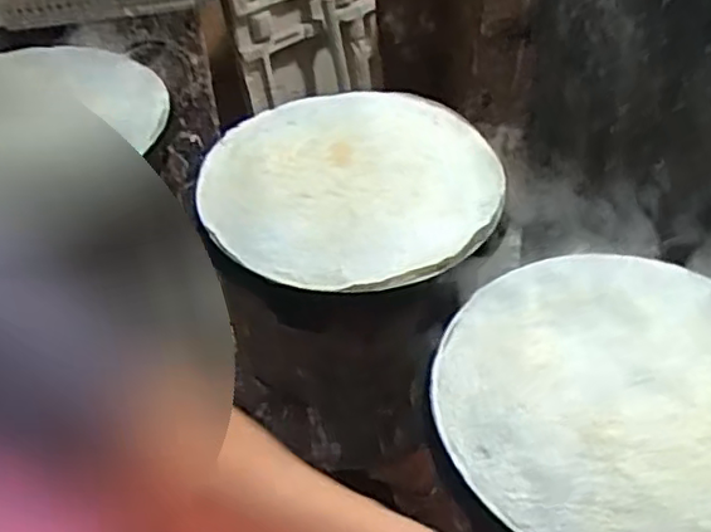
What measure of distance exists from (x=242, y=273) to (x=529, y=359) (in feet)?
1.160

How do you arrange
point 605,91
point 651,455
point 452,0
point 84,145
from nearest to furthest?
1. point 651,455
2. point 84,145
3. point 605,91
4. point 452,0

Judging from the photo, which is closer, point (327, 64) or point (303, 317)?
point (303, 317)

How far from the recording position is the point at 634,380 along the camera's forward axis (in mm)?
738

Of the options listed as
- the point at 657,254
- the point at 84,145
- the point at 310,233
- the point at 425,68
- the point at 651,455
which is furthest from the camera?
the point at 425,68

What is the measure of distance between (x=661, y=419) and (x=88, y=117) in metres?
0.930

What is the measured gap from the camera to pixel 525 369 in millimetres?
762

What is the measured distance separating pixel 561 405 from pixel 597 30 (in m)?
0.899

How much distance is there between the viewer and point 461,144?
102.3cm

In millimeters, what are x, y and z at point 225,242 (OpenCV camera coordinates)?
(-156, -29, 940)

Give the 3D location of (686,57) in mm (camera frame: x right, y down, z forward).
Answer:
(540, -341, 1225)

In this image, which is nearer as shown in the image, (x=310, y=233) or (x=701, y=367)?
(x=701, y=367)

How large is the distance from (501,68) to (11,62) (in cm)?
105.4

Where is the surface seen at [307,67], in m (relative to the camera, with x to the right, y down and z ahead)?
(-0.106, -0.444, 1.729)

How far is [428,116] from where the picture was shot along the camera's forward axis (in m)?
1.082

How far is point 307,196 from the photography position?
97.9 centimetres

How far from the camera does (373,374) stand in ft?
3.321

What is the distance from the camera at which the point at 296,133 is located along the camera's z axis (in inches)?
42.76

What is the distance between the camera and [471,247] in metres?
0.882

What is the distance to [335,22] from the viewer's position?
1.722 m

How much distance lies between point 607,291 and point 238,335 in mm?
441

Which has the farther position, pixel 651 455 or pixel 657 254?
pixel 657 254

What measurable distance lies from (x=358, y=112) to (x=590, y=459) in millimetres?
616
